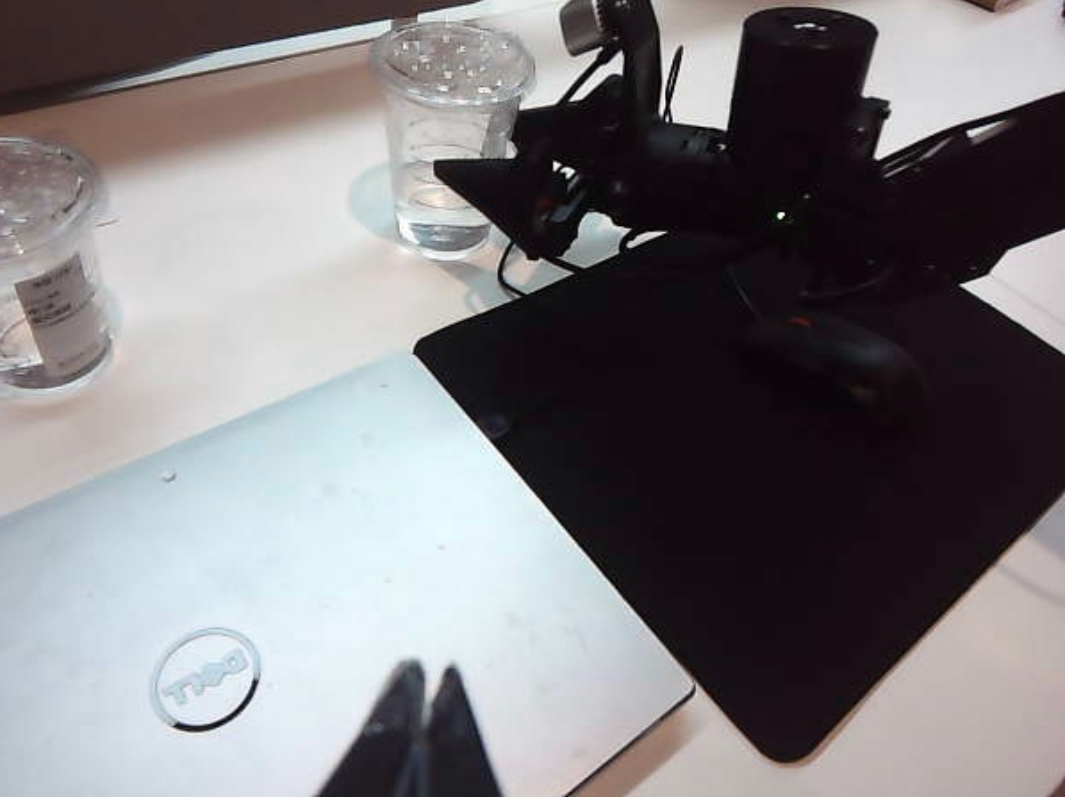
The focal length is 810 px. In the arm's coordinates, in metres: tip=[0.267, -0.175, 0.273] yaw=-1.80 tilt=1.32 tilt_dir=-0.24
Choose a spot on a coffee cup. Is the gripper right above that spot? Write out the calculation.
Coffee cup: at (445, 138)
Where the gripper would land: below the picture
Offset right in the picture ~ -0.024 m
Offset up in the picture ~ 0.390 m
Picture right, in the arm's axes = (cos(yaw), sin(yaw)) = (cos(-1.80), sin(-1.80)) = (-0.227, -0.974)
Picture up, in the arm's axes = (-sin(yaw), cos(yaw)) = (0.974, -0.227)
Move = offset right * picture right + offset up * picture up = -0.024 * (-0.227, -0.974) + 0.390 * (0.974, -0.227) = (0.385, -0.065) m
Goal = tip + move = (0.267, -0.175) + (0.385, -0.065) = (0.652, -0.240) m
Distance to move = sqrt(0.385**2 + (-0.065)**2) = 0.390 m
Lined up (within 0.02 m)? 0.390 >= 0.02, so no
